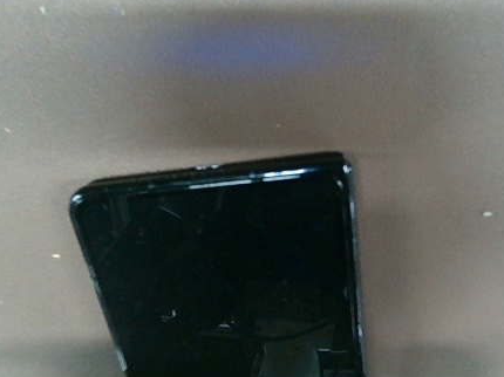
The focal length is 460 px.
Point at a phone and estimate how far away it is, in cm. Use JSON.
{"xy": [223, 266], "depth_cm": 11.9}
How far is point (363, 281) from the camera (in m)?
0.13
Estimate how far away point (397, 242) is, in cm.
12.3
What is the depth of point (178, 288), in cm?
12.2
